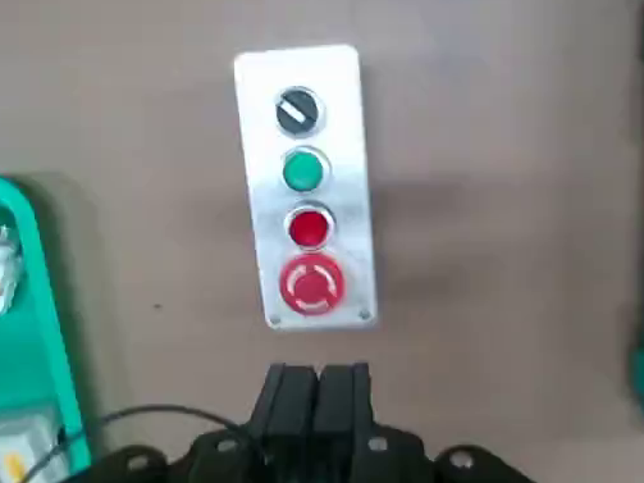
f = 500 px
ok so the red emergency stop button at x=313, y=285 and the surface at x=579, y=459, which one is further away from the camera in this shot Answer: surface at x=579, y=459
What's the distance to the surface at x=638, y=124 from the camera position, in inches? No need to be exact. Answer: 13
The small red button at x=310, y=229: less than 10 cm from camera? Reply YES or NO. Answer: NO.
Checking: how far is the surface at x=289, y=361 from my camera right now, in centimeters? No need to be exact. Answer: 40
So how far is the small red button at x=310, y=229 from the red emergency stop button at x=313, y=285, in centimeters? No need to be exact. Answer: 3
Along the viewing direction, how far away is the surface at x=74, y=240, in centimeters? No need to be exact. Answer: 39
